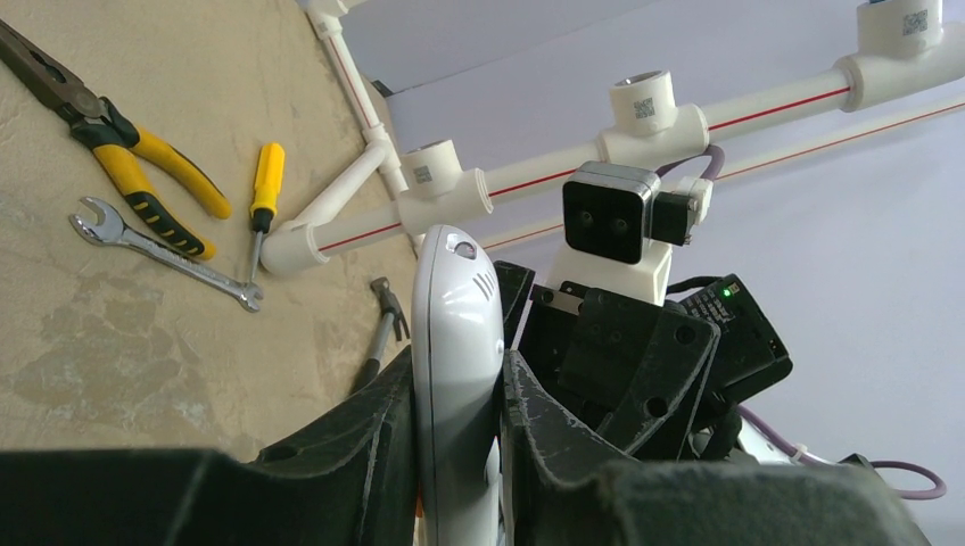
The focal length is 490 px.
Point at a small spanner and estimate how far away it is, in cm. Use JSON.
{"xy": [105, 233], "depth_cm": 25.2}
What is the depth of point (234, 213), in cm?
36.6
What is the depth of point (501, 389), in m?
0.12
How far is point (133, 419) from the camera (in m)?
0.24
